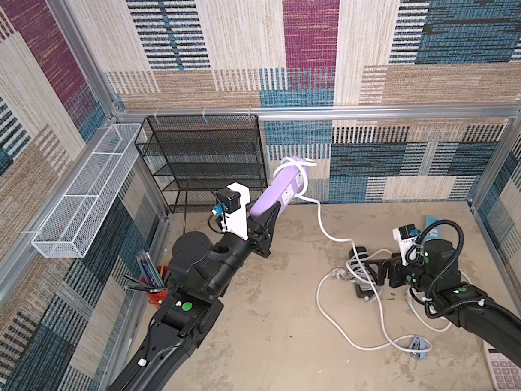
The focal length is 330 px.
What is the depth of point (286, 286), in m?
1.023
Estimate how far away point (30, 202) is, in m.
0.670
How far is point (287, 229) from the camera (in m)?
1.168
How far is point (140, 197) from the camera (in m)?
1.126
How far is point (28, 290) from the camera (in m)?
0.662
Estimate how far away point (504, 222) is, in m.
1.097
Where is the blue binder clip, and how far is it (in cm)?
(417, 347), 87.0 cm
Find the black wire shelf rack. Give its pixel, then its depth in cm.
(185, 153), 108.4 cm
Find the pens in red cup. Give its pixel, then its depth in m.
(152, 276), 0.914 m
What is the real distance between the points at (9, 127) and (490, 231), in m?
1.371
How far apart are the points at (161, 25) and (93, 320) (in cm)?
76.4
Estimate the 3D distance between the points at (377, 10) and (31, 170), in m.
0.840
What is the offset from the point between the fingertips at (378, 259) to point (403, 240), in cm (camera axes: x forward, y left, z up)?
-9.8, -3.6, 5.0
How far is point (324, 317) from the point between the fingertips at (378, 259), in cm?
23.2
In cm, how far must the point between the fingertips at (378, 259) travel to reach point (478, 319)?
32.5
